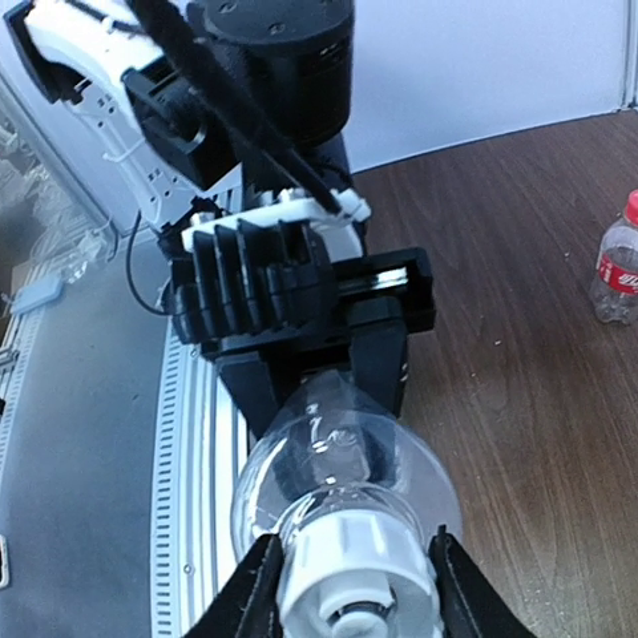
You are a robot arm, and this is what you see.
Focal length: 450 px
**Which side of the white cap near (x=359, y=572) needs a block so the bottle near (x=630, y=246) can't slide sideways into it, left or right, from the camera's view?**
right

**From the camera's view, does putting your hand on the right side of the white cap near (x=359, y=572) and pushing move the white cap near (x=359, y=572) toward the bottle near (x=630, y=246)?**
no

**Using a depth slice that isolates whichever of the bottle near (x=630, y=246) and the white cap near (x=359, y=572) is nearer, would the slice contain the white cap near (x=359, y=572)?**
yes

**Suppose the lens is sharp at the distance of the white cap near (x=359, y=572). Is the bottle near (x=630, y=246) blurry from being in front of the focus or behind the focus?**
behind the focus

